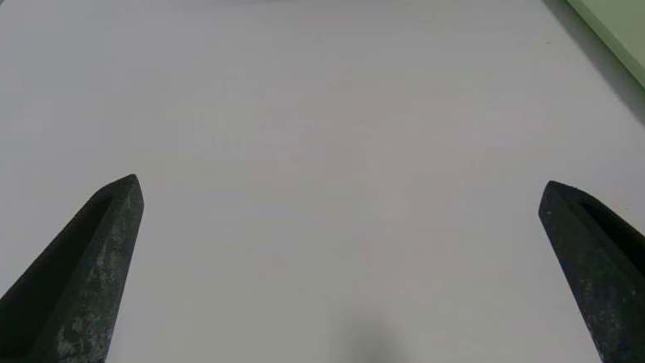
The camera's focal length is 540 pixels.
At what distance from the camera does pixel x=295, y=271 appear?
From where the picture was taken, pixel x=295, y=271 is about 21.9 cm away.
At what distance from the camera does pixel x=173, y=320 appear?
From where the picture was taken, pixel x=173, y=320 is about 20.6 cm away.
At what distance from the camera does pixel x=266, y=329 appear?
From where the picture was taken, pixel x=266, y=329 is about 20.0 cm away.
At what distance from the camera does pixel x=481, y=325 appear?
From where the picture was taken, pixel x=481, y=325 is about 19.5 cm away.
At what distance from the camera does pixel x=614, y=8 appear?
From where the picture was taken, pixel x=614, y=8 is about 34.9 cm away.
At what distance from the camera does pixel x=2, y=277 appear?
From where the picture was taken, pixel x=2, y=277 is about 22.9 cm away.
